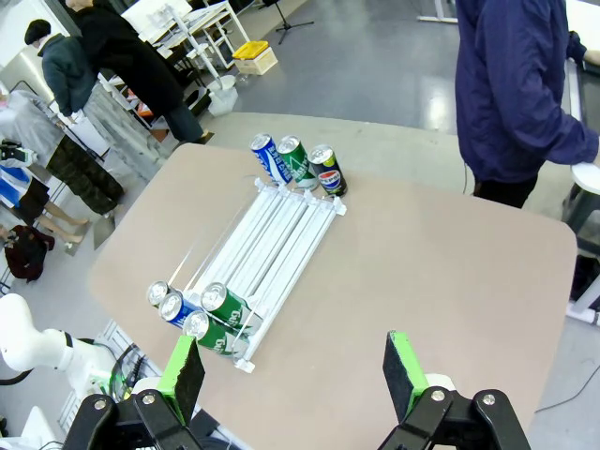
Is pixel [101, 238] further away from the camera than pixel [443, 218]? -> yes
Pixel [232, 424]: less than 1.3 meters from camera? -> yes
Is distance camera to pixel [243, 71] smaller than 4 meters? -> yes
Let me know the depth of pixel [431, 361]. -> It's about 0.48 meters away.
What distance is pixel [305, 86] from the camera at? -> Its depth is about 2.69 meters.
